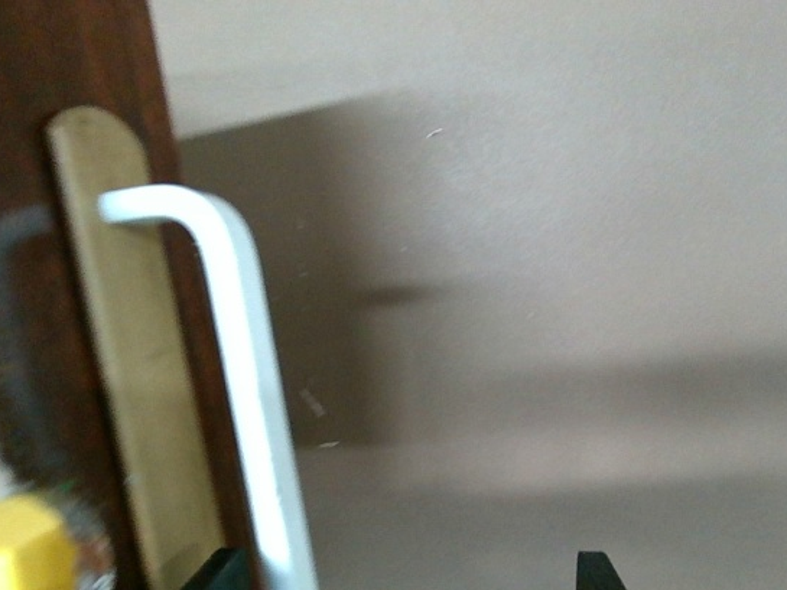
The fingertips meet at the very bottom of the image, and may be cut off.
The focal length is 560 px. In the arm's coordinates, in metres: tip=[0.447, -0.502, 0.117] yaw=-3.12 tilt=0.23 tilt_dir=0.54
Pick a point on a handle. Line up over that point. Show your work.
Handle: pixel (263, 432)
Spot straight below the gripper: (478, 425)
Offset right in the image ~ -0.029 m
Offset up in the image ~ 0.049 m
Image right, in the arm's axes = (cos(yaw), sin(yaw)) = (cos(-3.12), sin(-3.12)) = (-1.000, -0.022)
Image up, in the arm's axes = (-sin(yaw), cos(yaw)) = (0.022, -1.000)
Move = offset right * image right + offset up * image up = -0.029 * (-1.000, -0.022) + 0.049 * (0.022, -1.000) = (0.030, -0.048) m
New position = tip + move = (0.447, -0.502) + (0.030, -0.048) = (0.477, -0.550) m
Distance to move = sqrt(0.030**2 + (-0.048)**2) = 0.057 m
Already lined up (within 0.02 m)? 0.057 >= 0.02, so no
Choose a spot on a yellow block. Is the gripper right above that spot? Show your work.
Yellow block: pixel (16, 577)
Spot straight below the gripper: (478, 425)
Offset right in the image ~ -0.076 m
Offset up in the image ~ 0.023 m (measured parallel to the ground, though from here the point appears below the landing spot)
Image right, in the arm's axes = (cos(yaw), sin(yaw)) = (cos(-3.12), sin(-3.12)) = (-1.000, -0.022)
Image up, in the arm's axes = (-sin(yaw), cos(yaw)) = (0.022, -1.000)
Move = offset right * image right + offset up * image up = -0.076 * (-1.000, -0.022) + 0.023 * (0.022, -1.000) = (0.077, -0.021) m
New position = tip + move = (0.447, -0.502) + (0.077, -0.021) = (0.524, -0.523) m
Distance to move = sqrt(0.077**2 + (-0.021)**2) = 0.080 m
Lined up (within 0.02 m)? 0.080 >= 0.02, so no
